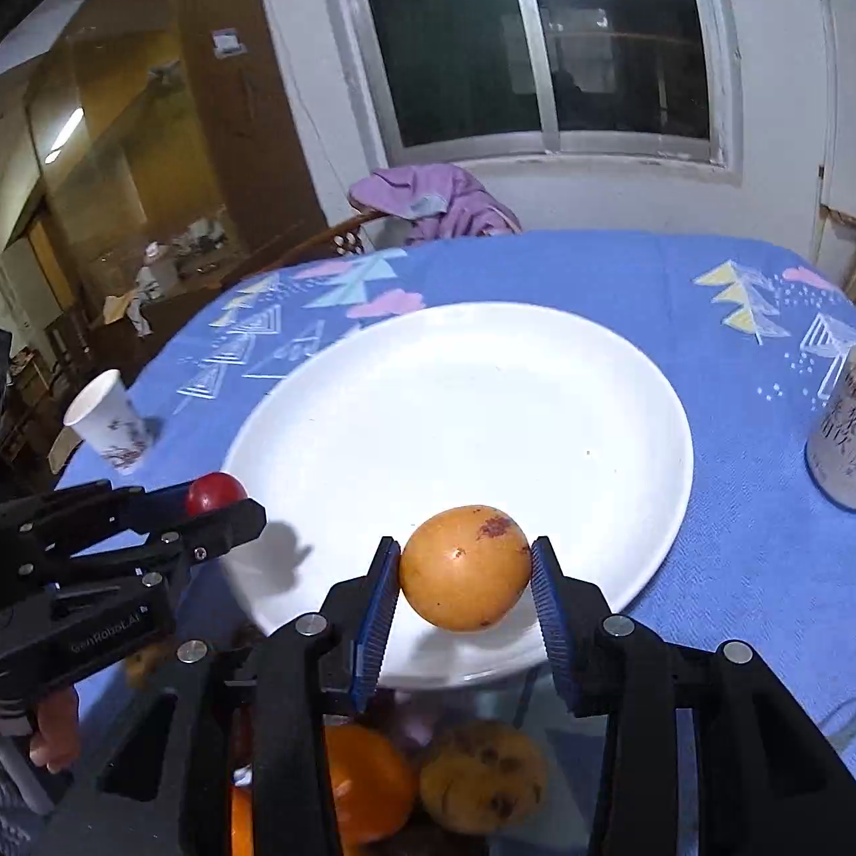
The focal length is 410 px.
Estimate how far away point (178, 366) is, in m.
0.419
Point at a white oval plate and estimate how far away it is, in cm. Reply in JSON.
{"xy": [532, 412], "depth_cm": 24.4}
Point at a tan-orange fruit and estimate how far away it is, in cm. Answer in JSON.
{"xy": [465, 562], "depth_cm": 10.4}
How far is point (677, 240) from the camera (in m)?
0.395
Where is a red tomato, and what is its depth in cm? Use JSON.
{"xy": [214, 490], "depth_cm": 15.8}
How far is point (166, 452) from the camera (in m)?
0.303
